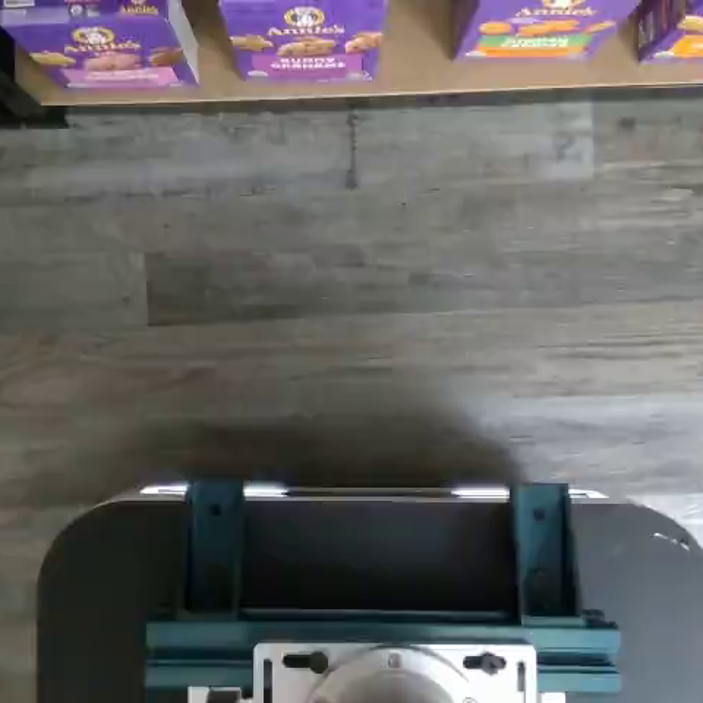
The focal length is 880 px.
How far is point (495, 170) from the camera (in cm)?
98.5
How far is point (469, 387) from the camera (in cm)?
98.0
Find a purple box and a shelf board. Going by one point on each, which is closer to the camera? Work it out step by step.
Purple box: pixel (320, 40), depth ~ 80.2 cm
Shelf board: pixel (418, 66), depth ~ 91.8 cm
Depths: 80.2 < 91.8
Closer to the camera: purple box
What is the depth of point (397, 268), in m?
0.985
